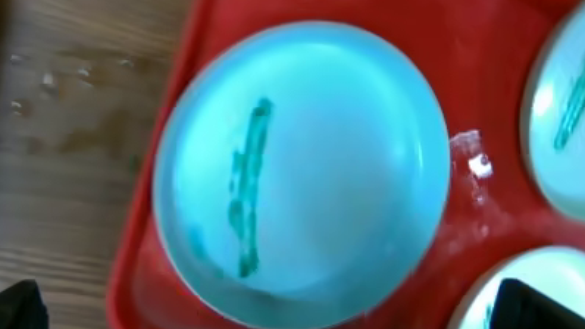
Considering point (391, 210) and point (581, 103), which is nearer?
point (391, 210)

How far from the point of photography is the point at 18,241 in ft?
0.827

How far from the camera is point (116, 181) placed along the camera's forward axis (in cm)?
26.2

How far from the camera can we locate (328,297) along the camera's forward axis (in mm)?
317

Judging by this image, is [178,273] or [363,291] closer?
[178,273]

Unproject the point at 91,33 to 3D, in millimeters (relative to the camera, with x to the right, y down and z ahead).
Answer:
(-105, -69, 242)

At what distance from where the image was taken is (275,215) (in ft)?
0.974

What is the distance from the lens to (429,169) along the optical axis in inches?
12.32

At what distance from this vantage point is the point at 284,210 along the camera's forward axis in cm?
29.8

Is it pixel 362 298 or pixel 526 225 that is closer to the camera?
pixel 362 298

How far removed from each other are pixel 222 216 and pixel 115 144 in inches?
2.94

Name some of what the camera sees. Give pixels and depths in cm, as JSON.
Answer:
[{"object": "tray", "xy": [491, 210], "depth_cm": 35.6}]

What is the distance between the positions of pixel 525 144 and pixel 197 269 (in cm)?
23.9

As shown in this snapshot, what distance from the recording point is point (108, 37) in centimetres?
24.5

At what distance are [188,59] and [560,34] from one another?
0.788 feet

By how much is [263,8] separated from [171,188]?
11.5cm

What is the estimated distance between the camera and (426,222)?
31.9cm

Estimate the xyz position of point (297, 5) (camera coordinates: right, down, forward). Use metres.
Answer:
(0.003, -0.093, 0.274)
